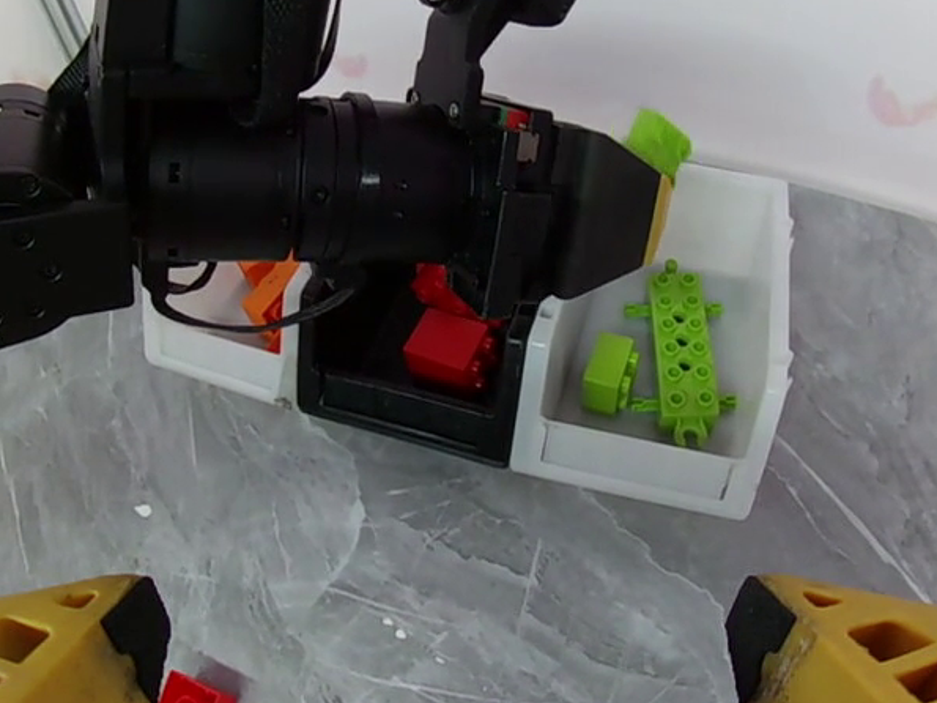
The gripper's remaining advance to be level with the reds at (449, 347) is 246 mm.
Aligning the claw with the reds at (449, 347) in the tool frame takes 3 mm right and 103 mm down.
